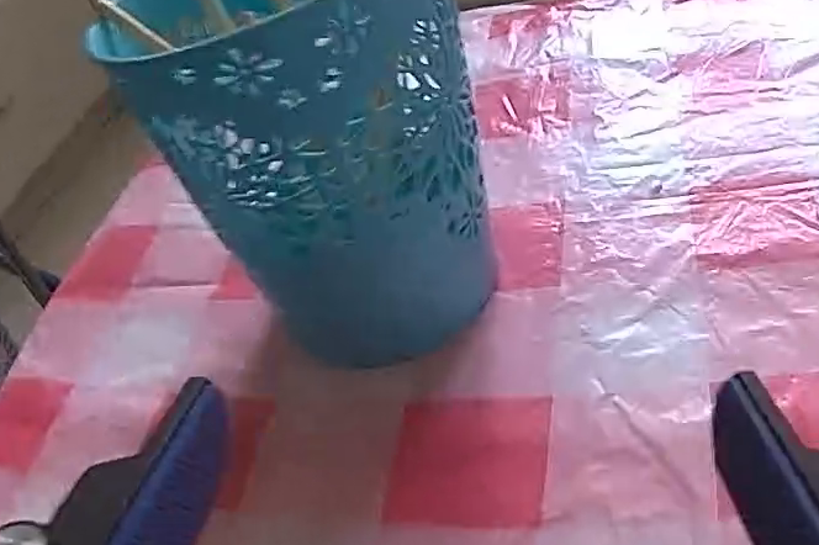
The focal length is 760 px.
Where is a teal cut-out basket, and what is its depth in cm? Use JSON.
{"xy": [318, 132], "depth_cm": 22.0}
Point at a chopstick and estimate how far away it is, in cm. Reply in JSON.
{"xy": [119, 15], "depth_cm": 24.6}
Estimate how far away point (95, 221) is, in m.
1.28
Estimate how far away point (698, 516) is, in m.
0.22
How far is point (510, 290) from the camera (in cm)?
31.9
